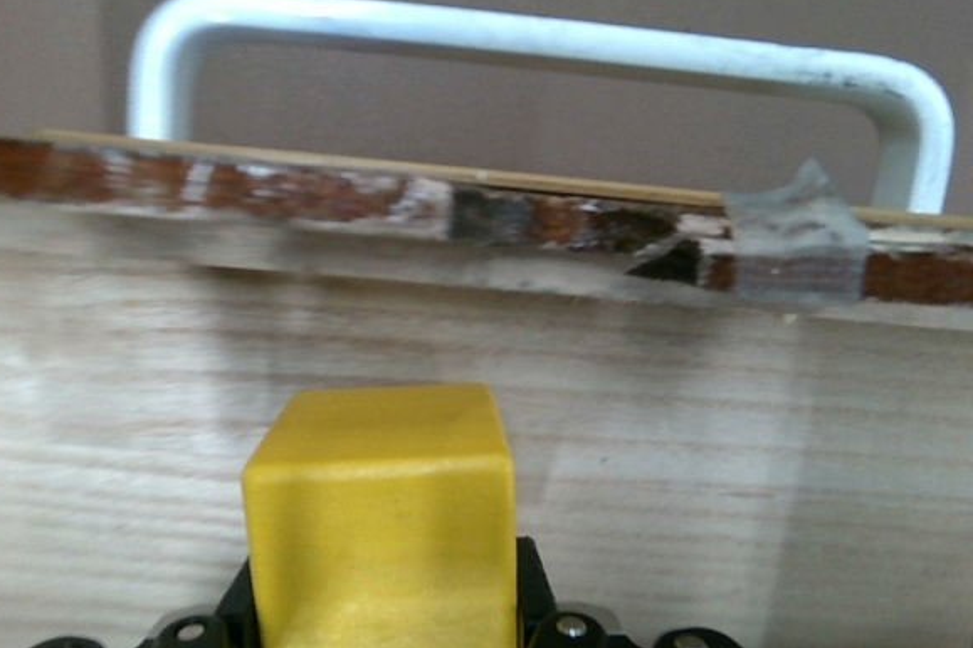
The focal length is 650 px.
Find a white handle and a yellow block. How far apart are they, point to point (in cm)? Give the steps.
White handle: at (893, 91), depth ≈ 13.0 cm
Yellow block: at (380, 487), depth ≈ 11.5 cm
Difference in the image plane ≈ 12.7 cm
Depth difference = 13.0 - 11.5 = 1.5 cm
Distance = √(difference in the image plane² + depth difference²) = √(12.7² + 1.5²) = 12.8 cm
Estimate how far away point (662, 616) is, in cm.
18.5
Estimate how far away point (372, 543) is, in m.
0.117
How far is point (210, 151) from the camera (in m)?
0.091
